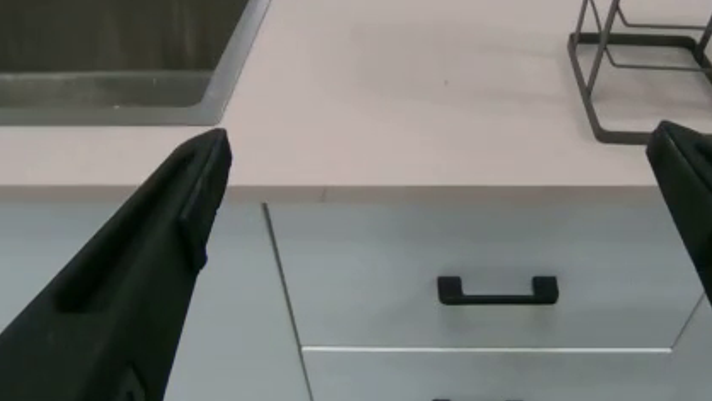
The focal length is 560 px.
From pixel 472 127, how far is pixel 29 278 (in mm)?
382

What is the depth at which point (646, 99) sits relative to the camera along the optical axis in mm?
413

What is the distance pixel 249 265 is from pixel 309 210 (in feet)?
0.271

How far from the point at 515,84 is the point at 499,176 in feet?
0.375

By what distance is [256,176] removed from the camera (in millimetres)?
380

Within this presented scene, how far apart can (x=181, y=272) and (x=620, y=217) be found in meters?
0.364

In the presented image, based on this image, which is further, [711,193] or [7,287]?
[7,287]

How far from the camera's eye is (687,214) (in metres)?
0.108

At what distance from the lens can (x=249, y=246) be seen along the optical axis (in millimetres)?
433

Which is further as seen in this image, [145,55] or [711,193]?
[145,55]

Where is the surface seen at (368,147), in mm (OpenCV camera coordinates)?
(10, -38, 394)

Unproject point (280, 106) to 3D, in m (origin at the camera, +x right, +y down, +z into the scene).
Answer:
(-0.057, -0.072, 0.433)

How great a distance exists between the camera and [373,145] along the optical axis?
0.394 m

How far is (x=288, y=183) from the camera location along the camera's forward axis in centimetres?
37.3

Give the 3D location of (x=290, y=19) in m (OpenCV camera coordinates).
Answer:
(-0.062, -0.174, 0.535)

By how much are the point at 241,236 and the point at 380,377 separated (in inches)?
9.50

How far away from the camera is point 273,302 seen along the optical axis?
485mm

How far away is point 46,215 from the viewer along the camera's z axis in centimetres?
42.3

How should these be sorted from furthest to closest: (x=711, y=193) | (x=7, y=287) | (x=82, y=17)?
1. (x=82, y=17)
2. (x=7, y=287)
3. (x=711, y=193)

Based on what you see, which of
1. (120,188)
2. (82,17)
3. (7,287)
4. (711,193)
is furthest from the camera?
(82,17)

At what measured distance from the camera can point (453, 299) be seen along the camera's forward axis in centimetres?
44.9

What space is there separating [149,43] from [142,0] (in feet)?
0.181

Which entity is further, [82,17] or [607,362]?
[82,17]
